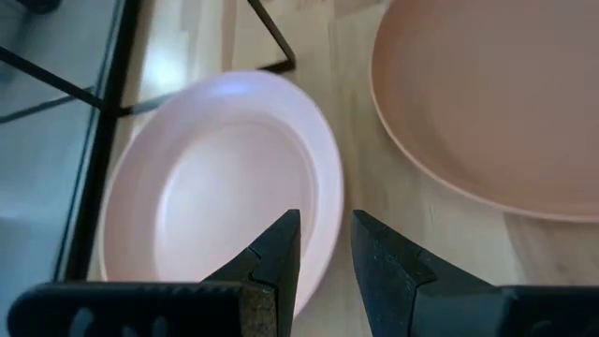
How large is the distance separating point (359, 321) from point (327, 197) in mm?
73

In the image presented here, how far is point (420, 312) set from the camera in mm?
59

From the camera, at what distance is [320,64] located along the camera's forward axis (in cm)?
23.4

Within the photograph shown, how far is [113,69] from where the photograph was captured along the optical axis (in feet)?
1.057

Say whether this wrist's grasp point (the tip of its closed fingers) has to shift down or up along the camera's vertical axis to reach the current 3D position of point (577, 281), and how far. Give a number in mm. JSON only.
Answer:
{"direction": "down", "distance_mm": 32}

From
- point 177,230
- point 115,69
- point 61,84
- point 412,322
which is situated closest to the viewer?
point 412,322

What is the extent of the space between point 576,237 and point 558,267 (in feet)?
0.055

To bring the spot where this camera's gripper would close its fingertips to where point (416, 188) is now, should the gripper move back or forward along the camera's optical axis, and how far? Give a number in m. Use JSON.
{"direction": "forward", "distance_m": 0.070}

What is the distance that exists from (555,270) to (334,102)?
0.157 meters

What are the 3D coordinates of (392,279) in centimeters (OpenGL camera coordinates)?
(2.1, -2.5, -7.0)

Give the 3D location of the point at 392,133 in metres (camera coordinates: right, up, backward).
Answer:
(0.052, 0.022, -0.174)

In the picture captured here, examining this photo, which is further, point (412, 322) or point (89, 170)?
point (89, 170)

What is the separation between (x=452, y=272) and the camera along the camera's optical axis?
6.4 centimetres

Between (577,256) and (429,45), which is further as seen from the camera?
(429,45)

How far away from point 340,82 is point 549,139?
0.130 m

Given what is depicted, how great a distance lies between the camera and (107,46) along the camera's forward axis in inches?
13.22

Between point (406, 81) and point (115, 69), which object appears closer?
point (406, 81)

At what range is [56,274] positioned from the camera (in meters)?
0.267

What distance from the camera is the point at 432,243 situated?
16.7cm

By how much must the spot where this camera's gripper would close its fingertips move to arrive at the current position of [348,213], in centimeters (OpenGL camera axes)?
(2.0, -0.8, -8.2)

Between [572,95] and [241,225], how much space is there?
0.699 feet

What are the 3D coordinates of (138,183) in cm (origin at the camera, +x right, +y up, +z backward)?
(-13.8, -1.0, -25.4)

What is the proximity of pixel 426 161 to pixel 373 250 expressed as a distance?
0.348 feet

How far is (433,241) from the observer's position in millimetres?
168

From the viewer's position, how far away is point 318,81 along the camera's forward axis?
9.05 inches

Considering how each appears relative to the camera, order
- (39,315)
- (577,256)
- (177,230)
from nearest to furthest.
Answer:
(39,315) < (577,256) < (177,230)

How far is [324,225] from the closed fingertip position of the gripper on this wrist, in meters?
0.074
